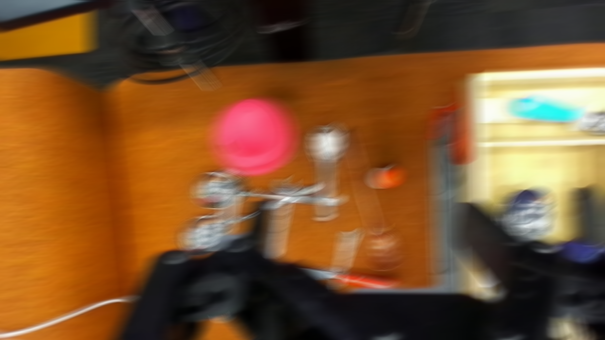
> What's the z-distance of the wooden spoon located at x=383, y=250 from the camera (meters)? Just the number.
0.554
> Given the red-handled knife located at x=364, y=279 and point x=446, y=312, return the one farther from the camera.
red-handled knife located at x=364, y=279
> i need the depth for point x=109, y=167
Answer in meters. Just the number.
0.623
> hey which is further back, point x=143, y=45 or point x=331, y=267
point x=331, y=267
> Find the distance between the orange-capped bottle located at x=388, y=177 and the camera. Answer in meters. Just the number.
0.512
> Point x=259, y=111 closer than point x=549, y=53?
Yes.
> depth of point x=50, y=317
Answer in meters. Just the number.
0.503
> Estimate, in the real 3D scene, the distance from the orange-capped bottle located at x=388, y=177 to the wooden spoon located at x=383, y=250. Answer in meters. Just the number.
0.125
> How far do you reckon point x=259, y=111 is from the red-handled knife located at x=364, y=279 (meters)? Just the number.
0.324
